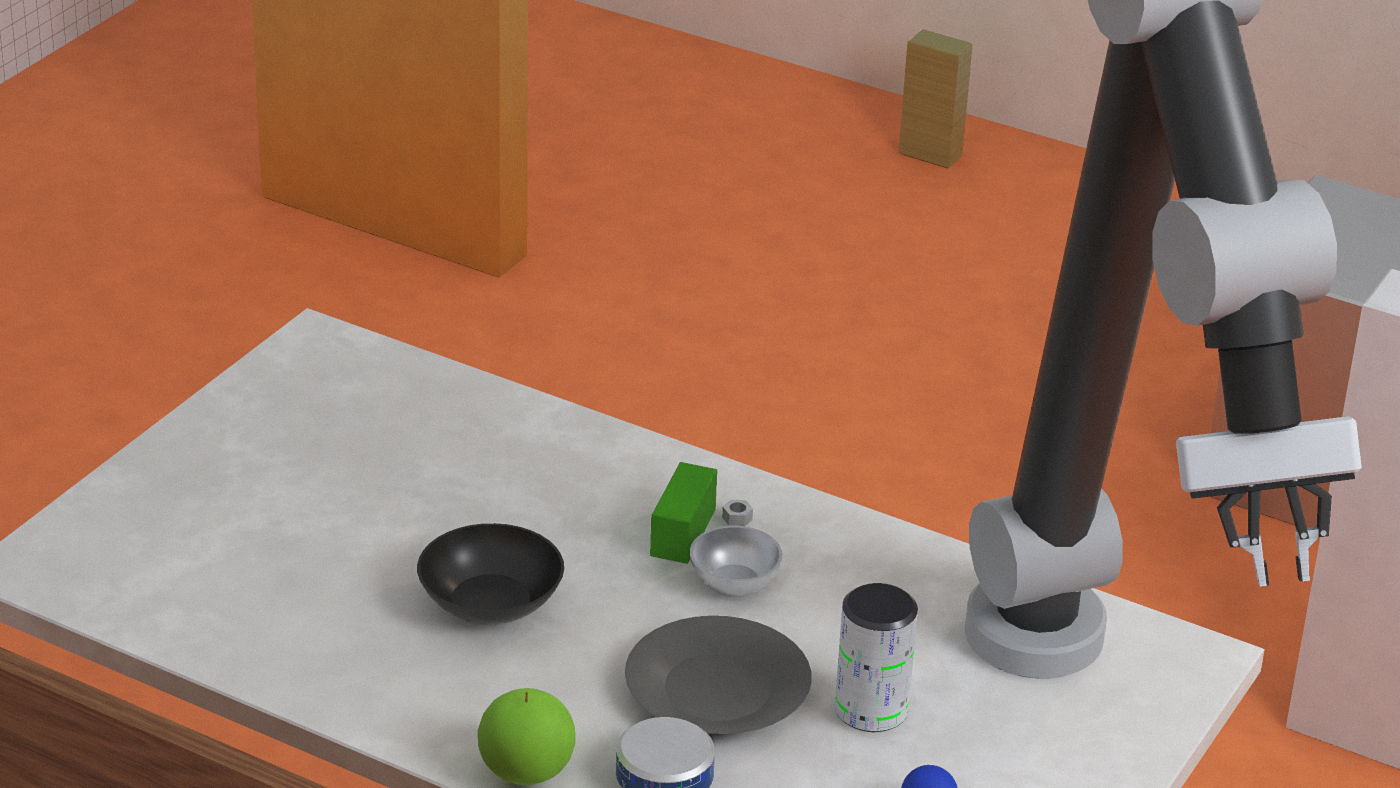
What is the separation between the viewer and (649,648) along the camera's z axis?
2.804 meters

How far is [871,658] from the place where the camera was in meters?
2.691

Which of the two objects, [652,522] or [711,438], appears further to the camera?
[711,438]

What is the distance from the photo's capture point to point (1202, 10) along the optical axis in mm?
2355

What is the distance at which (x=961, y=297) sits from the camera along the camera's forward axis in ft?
16.289

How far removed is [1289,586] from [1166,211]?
6.801 ft

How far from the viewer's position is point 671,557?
115.68 inches

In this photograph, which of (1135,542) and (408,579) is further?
(1135,542)

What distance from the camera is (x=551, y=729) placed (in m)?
2.628

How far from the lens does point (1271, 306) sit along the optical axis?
2.354 meters

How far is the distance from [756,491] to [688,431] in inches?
62.41

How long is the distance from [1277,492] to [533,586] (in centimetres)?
185.8

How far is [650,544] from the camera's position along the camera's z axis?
9.637 ft

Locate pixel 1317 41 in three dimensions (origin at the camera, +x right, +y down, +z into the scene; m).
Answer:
(1.011, -0.577, 5.067)

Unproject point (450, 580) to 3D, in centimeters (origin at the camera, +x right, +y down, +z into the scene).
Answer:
(-23.3, 17.4, 288.9)

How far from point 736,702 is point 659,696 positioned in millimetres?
69

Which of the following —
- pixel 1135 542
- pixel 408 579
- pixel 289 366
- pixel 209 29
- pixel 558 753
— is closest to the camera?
pixel 558 753
